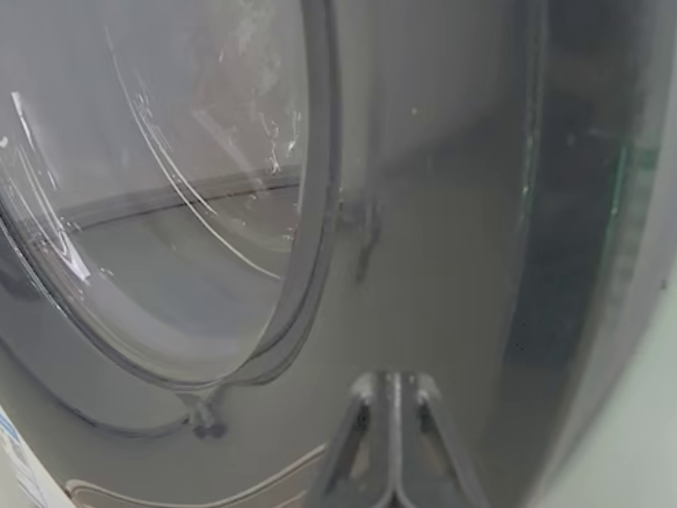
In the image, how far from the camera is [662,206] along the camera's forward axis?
11.1 cm

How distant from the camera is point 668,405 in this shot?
117 mm

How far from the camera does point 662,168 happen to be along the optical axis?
110mm

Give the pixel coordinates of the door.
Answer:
(109, 111)

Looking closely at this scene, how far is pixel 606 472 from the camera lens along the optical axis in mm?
126
